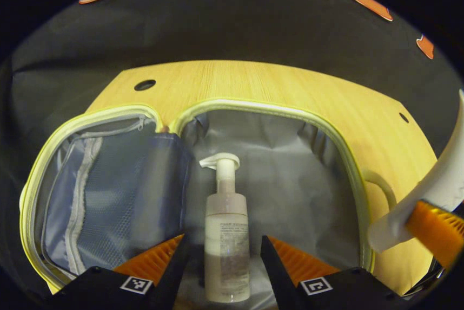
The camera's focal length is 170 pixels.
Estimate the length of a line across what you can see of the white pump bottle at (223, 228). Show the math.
Physical size ≈ 3.9 cm
Edges: (204, 229), (248, 227)
Size in the image = sqrt((248 - 204)^2 + (229 - 227)^2) = 44 px
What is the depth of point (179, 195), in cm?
18.4
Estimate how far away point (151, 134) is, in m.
0.210
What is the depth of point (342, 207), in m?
0.181
